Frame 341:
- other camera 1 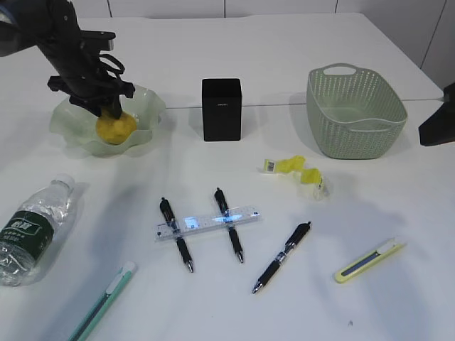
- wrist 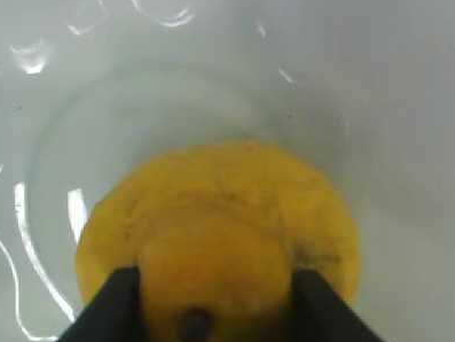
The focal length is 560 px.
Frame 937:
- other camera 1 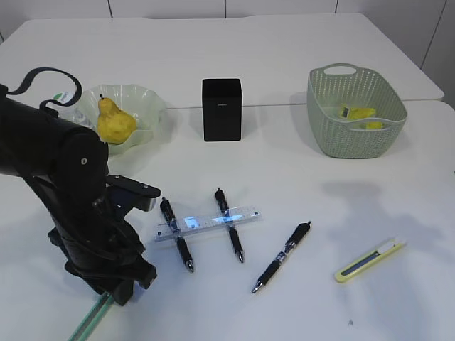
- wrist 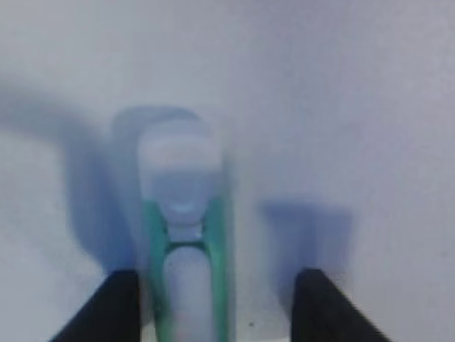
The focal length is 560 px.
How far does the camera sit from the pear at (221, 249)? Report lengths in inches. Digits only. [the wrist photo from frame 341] 4.1
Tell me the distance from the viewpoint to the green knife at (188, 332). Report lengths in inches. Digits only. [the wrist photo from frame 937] 4.5
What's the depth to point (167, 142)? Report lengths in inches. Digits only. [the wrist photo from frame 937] 4.1
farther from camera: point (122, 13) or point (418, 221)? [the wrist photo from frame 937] point (418, 221)
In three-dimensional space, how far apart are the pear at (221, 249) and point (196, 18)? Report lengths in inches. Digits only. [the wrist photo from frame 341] 4.0
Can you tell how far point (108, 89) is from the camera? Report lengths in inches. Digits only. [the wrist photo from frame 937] 4.0
